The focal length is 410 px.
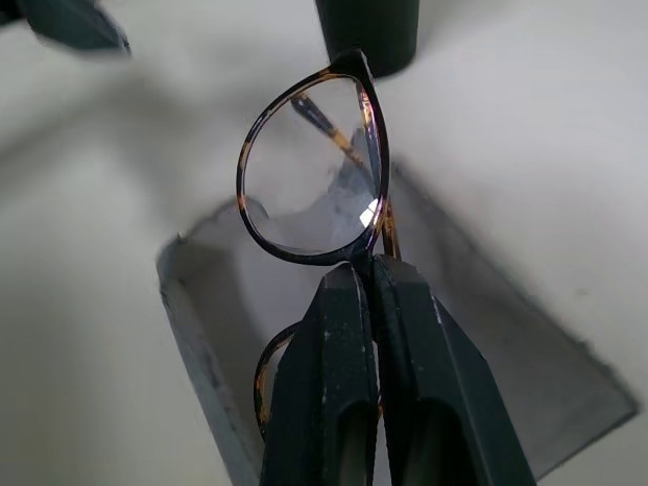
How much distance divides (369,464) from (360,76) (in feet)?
0.310

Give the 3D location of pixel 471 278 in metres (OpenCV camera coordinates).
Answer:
(0.059, 0.014, 0.164)

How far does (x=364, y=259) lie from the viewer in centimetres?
9.7

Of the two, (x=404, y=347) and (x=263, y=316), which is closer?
(x=404, y=347)

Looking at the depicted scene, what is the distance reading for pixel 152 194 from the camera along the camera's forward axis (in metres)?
0.234

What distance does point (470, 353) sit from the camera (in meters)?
0.068

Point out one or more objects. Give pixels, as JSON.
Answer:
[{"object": "glasses", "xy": [312, 168]}]

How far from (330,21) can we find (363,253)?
0.670 feet

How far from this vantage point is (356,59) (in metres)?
0.116

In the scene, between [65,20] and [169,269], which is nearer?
[65,20]

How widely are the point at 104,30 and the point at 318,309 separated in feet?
0.459

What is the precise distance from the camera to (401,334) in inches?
2.60

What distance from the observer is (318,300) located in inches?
3.03

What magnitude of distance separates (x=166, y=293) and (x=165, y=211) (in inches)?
2.07

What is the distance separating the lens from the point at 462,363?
65 millimetres

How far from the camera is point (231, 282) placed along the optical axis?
19.0cm

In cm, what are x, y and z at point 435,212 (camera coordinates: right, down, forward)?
(5.1, -1.4, 18.8)

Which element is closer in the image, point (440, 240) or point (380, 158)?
point (380, 158)
